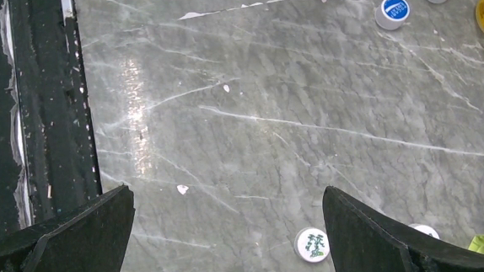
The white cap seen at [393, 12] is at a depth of thirty-three centimetres.
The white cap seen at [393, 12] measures three centimetres across.
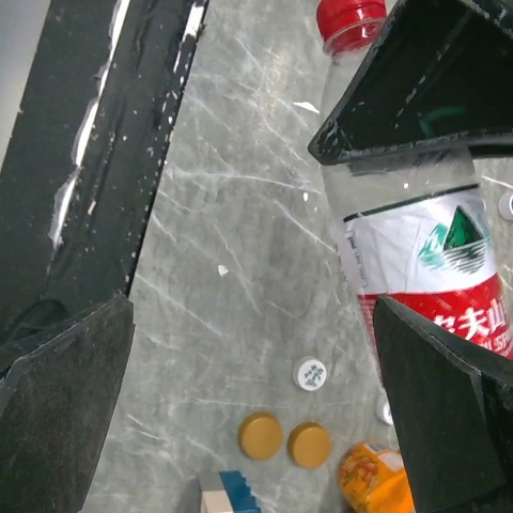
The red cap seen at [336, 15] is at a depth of eighteen centimetres.
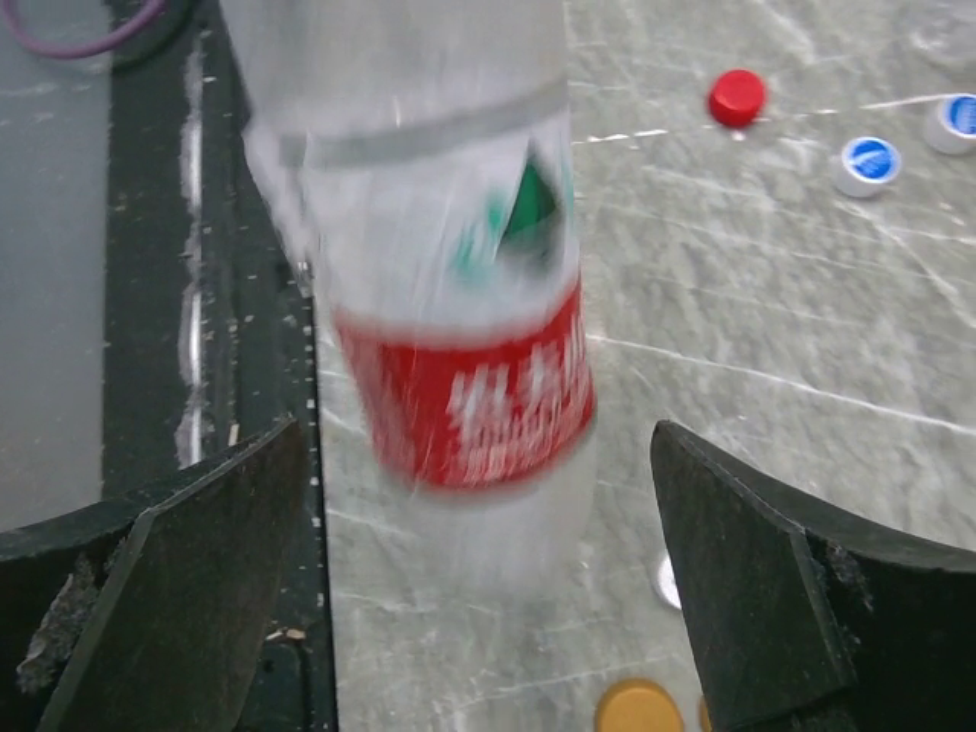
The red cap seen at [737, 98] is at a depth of thirty-four centimetres.
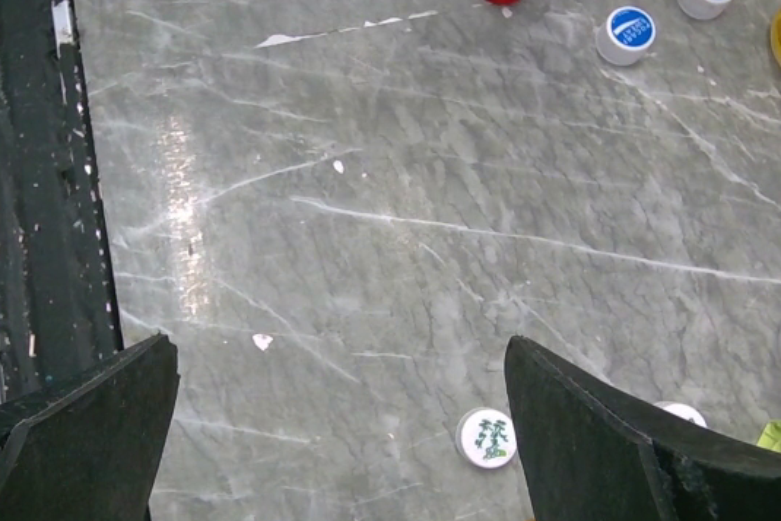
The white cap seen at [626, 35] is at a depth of thirty-three centimetres.
